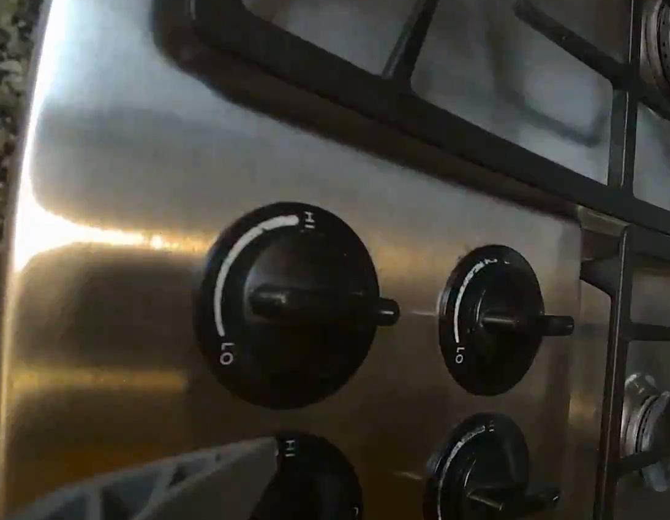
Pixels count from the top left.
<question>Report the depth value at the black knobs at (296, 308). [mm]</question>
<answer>196</answer>
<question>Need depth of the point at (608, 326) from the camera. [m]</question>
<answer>0.307</answer>
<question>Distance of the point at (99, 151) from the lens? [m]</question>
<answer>0.173</answer>
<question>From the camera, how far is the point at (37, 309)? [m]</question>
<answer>0.165</answer>
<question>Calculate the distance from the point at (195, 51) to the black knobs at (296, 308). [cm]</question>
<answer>8.4</answer>
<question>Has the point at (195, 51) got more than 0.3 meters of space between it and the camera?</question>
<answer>No</answer>
